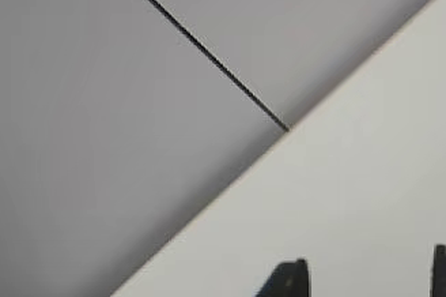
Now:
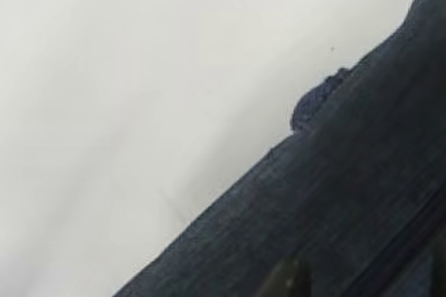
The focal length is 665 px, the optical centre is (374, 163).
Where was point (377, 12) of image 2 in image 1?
out of view
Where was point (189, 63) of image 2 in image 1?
out of view
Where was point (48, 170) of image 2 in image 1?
out of view
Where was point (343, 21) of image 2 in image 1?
out of view
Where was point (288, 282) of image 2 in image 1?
on the gripper
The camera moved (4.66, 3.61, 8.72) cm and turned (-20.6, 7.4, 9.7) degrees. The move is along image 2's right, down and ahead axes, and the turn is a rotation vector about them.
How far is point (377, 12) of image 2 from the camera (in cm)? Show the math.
In image 1: out of view, so can't triangulate
Estimated depth ≈ 37.7 cm
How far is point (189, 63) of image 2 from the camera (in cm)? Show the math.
In image 1: out of view, so can't triangulate
Estimated depth ≈ 43.7 cm
